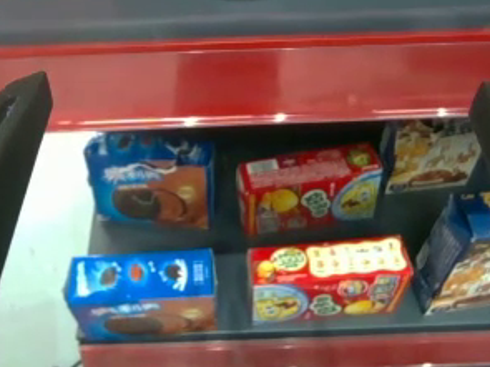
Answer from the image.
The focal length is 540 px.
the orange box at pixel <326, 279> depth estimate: 18.0 inches
